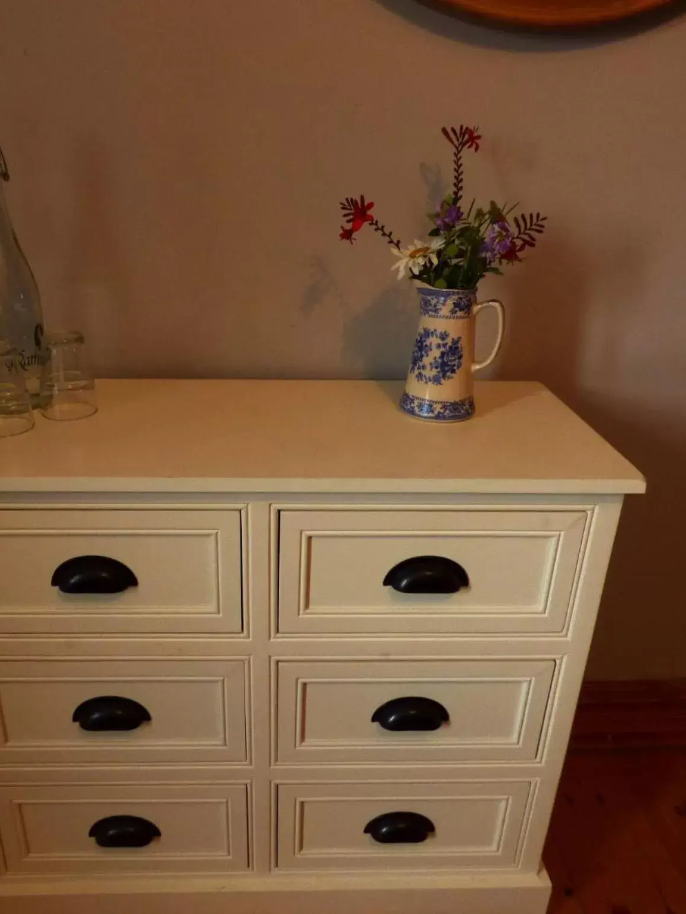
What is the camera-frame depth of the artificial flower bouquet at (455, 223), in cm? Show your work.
Edges: (338, 237), (480, 134)
Real size across the line of sight ≈ 24.1 cm
Size in pixels = √((480 - 338)² + (237 - 134)²) = 175 px
Focal length ≈ 700 px
Depth = focal length × real size / size in pixels = 700 × 24.1 / 175 = 96.4 cm
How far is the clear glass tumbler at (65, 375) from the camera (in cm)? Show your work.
Edges: (62, 330), (70, 420)
Real size across the line of sight ≈ 13.2 cm
Size in pixels = √((70 - 62)² + (420 - 330)²) = 90 px
Depth = focal length × real size / size in pixels = 700 × 13.2 / 90 = 102.7 cm
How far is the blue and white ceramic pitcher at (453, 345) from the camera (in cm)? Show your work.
Edges: (463, 290), (444, 421)
Real size across the line of sight ≈ 18.6 cm
Size in pixels = √((463 - 444)² + (421 - 290)²) = 132 px
Depth = focal length × real size / size in pixels = 700 × 18.6 / 132 = 98.6 cm
